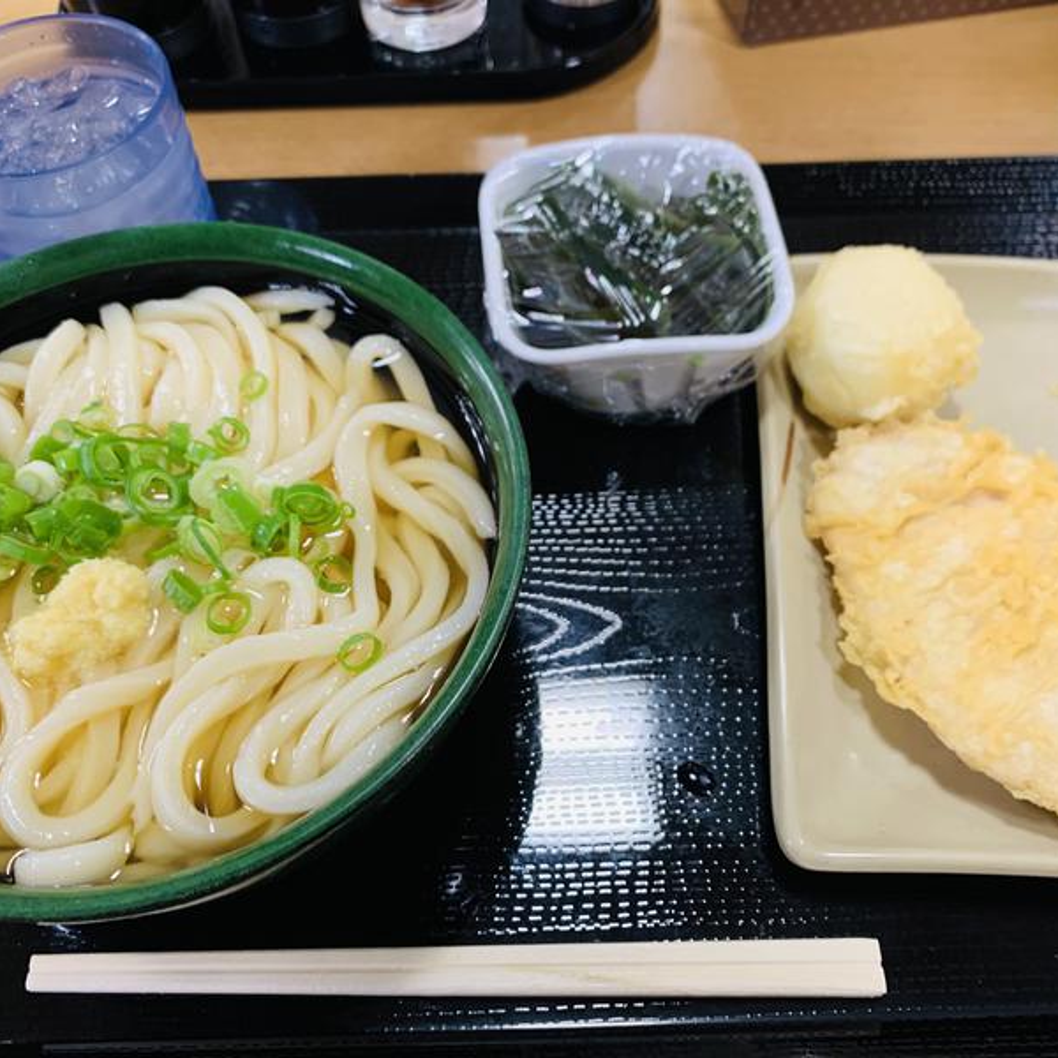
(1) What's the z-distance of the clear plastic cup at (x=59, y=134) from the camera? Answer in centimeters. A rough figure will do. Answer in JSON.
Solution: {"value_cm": 39}
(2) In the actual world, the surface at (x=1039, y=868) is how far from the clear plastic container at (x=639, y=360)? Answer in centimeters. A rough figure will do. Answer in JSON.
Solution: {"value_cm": 16}
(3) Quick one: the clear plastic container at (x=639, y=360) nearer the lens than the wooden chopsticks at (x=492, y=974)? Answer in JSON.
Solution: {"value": false}
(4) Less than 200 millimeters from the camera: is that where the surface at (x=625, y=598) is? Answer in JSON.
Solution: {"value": false}
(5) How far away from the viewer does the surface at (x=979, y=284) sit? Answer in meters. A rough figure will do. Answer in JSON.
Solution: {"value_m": 0.41}
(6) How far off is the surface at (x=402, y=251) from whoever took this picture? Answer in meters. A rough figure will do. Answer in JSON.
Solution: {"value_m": 0.44}
